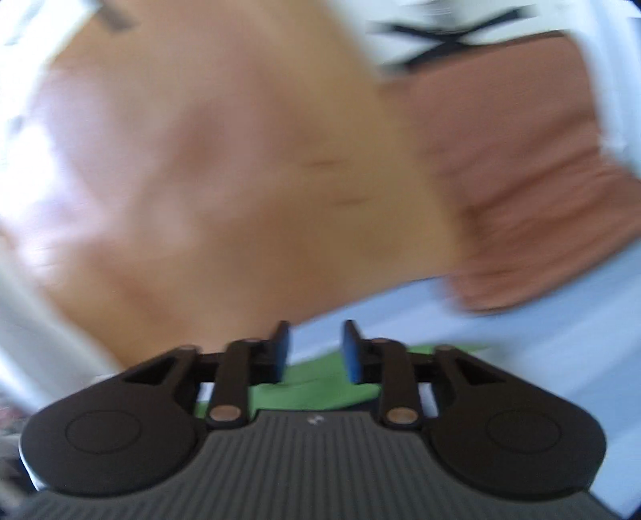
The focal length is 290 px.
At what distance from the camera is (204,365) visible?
84mm

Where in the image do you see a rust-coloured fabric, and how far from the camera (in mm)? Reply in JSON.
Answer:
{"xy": [533, 200], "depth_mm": 310}

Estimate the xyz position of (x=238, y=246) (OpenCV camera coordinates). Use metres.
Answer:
(-0.104, -0.014, 0.420)

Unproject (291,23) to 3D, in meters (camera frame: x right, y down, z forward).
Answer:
(-0.023, -0.266, 0.261)

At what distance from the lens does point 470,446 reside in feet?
0.138

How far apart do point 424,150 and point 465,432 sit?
33.5cm

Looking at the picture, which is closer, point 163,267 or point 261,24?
point 261,24

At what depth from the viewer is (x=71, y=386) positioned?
569 millimetres

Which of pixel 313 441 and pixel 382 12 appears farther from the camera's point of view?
pixel 382 12

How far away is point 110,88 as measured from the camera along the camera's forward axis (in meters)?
0.288

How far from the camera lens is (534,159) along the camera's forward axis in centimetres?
30.1

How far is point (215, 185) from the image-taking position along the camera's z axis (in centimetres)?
37.2

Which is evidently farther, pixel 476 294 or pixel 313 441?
pixel 476 294

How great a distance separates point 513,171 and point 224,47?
39.3cm

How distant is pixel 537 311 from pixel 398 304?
0.562 ft

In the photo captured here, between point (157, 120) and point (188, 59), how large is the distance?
0.299ft

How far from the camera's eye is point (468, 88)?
0.275 metres

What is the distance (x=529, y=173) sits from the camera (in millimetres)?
310
